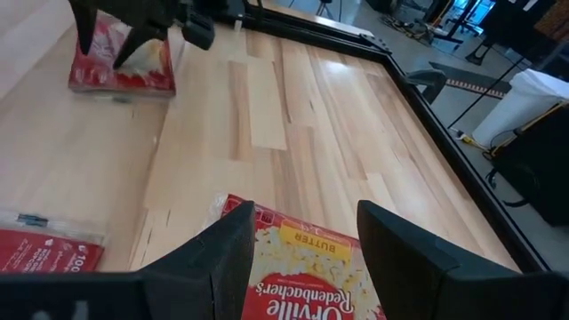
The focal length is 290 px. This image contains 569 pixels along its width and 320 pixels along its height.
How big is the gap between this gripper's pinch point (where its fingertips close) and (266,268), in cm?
12.0

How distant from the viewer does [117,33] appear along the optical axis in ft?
1.172

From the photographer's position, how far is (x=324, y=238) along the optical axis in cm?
24.0

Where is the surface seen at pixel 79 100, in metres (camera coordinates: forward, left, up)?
(0.286, 0.203, 0.062)

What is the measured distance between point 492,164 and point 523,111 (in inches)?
16.31

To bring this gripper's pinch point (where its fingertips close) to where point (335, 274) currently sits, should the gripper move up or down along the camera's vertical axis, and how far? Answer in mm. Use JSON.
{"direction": "down", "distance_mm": 69}

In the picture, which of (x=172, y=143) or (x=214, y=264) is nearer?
(x=214, y=264)

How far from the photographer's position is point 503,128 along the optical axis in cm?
216.0

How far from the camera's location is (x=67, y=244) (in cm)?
18.4

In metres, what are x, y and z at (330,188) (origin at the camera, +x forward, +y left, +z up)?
(0.308, -0.051, -0.029)

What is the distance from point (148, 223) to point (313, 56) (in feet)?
1.393

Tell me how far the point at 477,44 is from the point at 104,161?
571.3 cm

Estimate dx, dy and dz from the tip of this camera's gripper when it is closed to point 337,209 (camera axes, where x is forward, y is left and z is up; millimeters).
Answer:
(182, -45, -29)

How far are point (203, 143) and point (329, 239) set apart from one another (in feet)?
0.515

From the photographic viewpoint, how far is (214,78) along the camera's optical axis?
383 millimetres

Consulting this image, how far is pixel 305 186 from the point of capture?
30.0 cm

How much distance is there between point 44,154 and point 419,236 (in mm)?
282

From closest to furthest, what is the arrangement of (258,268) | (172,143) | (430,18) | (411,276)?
1. (411,276)
2. (258,268)
3. (172,143)
4. (430,18)

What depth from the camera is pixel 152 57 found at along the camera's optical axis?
1.144ft

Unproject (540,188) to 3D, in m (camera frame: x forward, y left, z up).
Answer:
(1.865, -1.685, -0.177)

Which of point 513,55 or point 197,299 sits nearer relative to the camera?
point 197,299

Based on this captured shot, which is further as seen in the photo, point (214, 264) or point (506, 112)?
point (506, 112)

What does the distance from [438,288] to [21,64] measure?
40.3cm

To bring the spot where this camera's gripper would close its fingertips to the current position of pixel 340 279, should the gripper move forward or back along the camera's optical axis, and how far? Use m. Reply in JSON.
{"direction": "forward", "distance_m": 0.111}

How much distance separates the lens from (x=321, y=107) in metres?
0.416

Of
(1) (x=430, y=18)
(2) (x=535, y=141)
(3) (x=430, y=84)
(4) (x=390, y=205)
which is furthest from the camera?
(1) (x=430, y=18)

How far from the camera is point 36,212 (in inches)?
7.93
